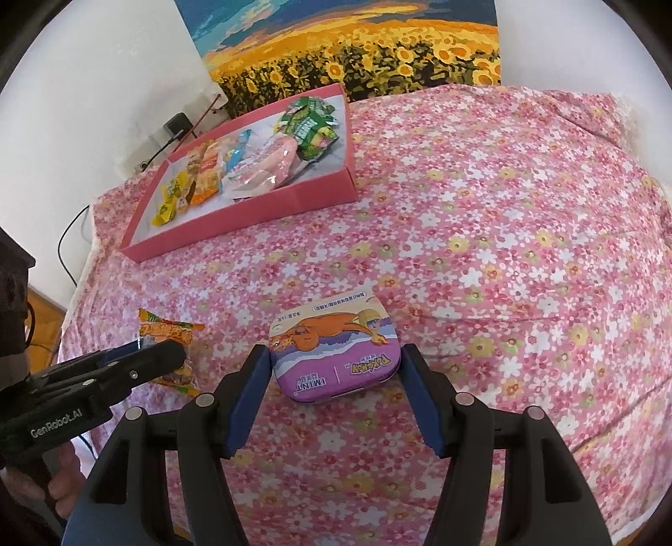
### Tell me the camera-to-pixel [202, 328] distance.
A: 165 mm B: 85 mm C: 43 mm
A: 165 mm

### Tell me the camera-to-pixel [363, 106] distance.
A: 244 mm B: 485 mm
A: 244 mm

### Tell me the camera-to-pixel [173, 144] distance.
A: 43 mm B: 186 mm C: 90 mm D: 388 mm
D: 388 mm

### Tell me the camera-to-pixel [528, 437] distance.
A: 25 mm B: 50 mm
B: 50 mm

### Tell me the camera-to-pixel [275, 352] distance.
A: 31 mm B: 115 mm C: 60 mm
B: 115 mm

